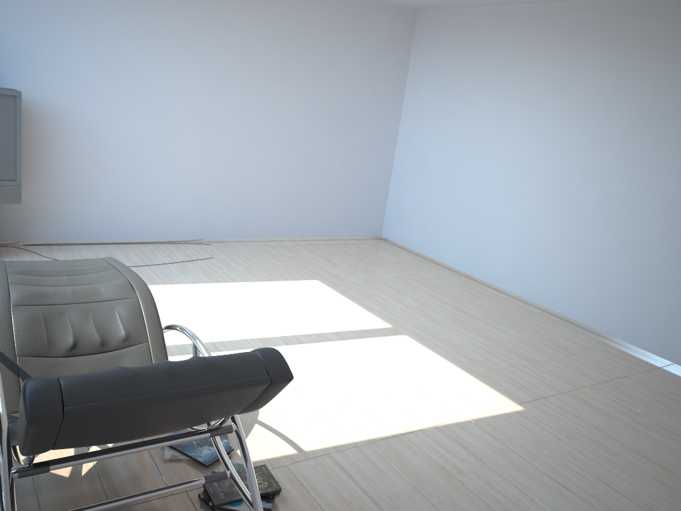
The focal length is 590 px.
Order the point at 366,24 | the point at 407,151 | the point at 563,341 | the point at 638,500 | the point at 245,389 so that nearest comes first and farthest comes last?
1. the point at 245,389
2. the point at 638,500
3. the point at 563,341
4. the point at 366,24
5. the point at 407,151

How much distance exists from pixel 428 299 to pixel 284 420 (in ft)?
9.20

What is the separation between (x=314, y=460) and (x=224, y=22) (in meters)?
4.74

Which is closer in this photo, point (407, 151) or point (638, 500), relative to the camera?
point (638, 500)

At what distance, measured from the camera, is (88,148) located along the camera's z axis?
5693mm

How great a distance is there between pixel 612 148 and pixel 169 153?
4.30 meters

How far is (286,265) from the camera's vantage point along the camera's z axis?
6192mm

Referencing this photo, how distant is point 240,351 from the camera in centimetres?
404

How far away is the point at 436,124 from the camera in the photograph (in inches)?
280

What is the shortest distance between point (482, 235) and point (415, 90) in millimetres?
2122

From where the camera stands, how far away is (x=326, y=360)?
4.10 meters

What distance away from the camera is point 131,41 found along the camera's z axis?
5629 millimetres

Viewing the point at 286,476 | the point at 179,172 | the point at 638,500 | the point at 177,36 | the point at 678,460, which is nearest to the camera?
the point at 286,476

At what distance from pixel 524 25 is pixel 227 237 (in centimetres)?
390

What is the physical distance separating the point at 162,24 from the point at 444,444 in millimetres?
4714

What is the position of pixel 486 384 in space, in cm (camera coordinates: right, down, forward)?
(101, 89, 408)

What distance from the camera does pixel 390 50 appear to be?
7.27 m

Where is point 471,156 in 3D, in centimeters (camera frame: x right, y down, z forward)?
(148, -112, 667)

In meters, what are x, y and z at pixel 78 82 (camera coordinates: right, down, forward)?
(-2.43, -1.61, 5.48)

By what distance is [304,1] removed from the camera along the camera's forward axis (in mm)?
6471

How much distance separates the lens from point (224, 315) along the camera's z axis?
463 cm

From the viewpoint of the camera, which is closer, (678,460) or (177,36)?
(678,460)

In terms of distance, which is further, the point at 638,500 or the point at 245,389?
the point at 638,500
